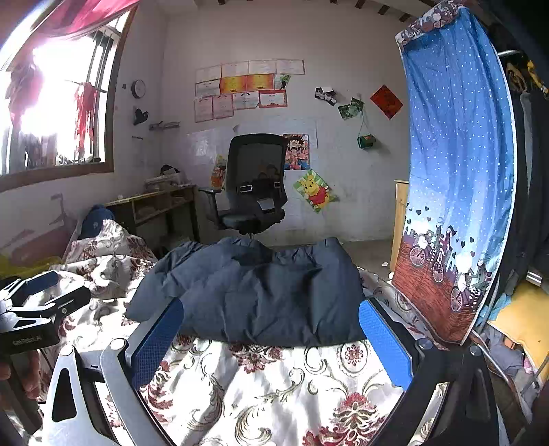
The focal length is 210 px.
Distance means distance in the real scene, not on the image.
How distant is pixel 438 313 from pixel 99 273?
4.443 feet

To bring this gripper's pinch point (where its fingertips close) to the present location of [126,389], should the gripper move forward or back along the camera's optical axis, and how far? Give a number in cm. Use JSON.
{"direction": "back", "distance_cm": 8.8}

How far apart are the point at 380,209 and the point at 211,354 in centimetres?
221.7

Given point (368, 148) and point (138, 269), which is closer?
point (138, 269)

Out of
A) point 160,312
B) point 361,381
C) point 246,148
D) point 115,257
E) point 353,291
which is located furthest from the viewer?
point 246,148

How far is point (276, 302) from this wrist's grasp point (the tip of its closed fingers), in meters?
0.248

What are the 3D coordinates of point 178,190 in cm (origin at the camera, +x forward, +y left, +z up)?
(166.7, 79.6, 41.2)

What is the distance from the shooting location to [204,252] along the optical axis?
1.614 feet

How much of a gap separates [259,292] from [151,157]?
1967 millimetres

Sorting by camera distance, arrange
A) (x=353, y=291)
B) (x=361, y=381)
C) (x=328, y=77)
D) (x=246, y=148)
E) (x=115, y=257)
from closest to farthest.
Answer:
(x=361, y=381)
(x=353, y=291)
(x=115, y=257)
(x=246, y=148)
(x=328, y=77)

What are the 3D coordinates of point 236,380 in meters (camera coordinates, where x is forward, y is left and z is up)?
(0.310, 0.061, -0.254)

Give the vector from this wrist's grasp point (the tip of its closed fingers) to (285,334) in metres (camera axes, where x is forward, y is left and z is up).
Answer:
(0.207, -0.025, -0.129)

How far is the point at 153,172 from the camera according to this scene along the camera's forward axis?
1.778 metres

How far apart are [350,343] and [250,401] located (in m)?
0.204

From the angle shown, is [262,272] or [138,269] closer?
[262,272]

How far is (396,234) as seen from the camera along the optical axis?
4.506 ft

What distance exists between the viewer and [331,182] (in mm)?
1994

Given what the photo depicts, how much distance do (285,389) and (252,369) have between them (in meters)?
0.077

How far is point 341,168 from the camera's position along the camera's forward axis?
1.951 meters

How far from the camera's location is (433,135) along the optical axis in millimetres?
675

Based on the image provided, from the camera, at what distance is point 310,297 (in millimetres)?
383

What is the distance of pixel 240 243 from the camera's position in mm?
538

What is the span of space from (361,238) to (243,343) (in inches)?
81.45

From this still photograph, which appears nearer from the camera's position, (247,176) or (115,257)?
(115,257)

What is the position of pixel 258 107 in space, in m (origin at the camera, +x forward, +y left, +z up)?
(1.780, 0.116, 1.282)

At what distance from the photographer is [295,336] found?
0.334 m

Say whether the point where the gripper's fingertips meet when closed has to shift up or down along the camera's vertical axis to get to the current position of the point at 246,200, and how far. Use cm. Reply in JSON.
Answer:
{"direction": "up", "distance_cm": 26.0}
